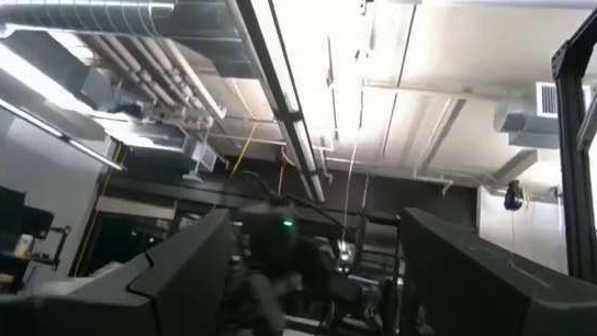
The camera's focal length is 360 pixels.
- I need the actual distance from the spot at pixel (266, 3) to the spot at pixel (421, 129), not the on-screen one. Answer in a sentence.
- They're about 2.67m apart.
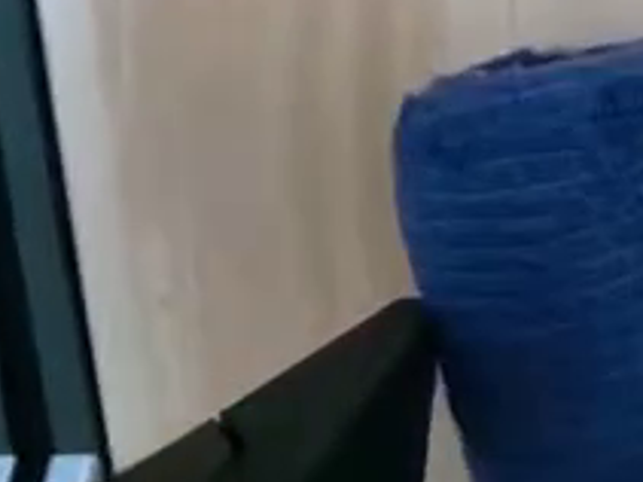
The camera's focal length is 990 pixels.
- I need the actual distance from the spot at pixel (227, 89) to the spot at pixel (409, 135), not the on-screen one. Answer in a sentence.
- They're about 0.05m apart.
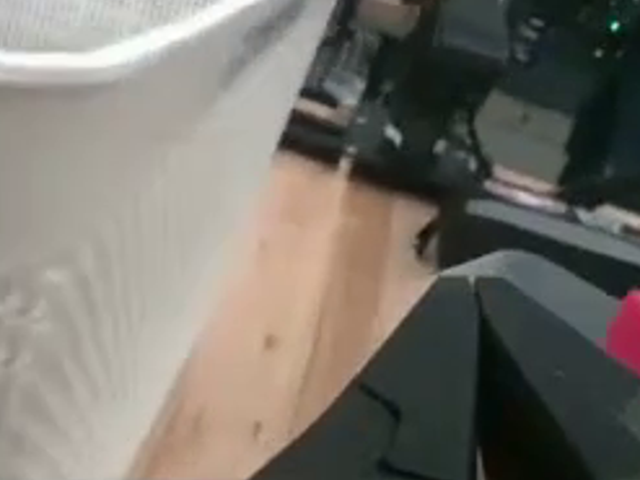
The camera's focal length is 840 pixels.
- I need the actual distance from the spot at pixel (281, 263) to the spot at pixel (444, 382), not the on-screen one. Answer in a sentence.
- They're about 0.51m apart.
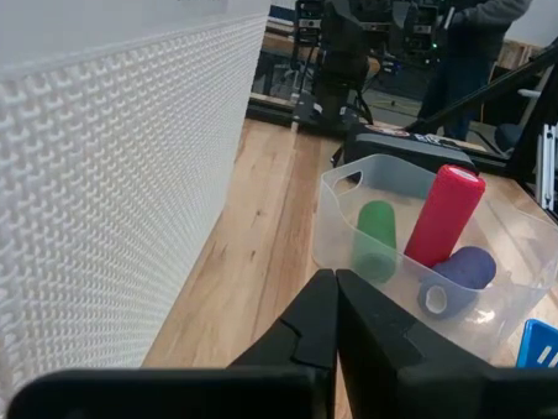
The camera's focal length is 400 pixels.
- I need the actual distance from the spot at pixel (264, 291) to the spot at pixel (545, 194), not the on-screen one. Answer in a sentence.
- They're about 0.56m apart.
